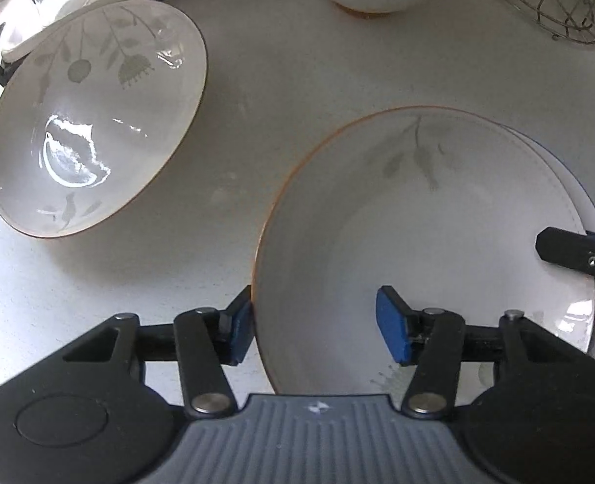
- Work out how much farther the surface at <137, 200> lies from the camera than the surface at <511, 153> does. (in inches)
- About 2.0 inches.
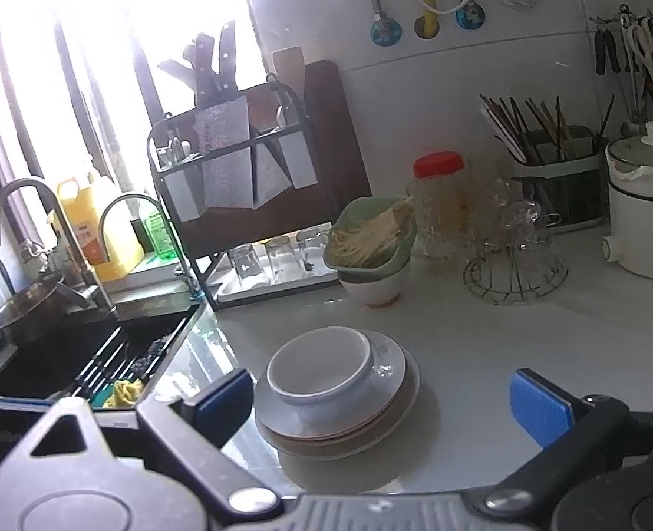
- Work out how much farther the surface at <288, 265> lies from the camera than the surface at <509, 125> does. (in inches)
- About 8.2 inches.
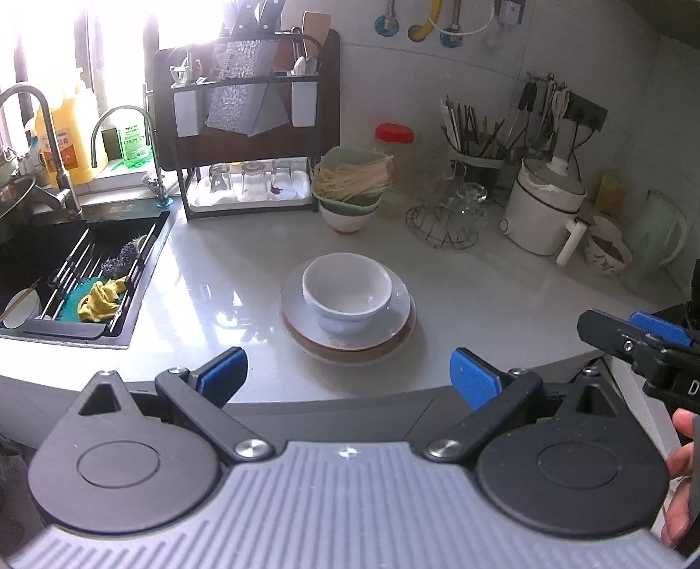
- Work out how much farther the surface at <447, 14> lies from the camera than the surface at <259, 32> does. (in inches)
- About 4.5 inches.
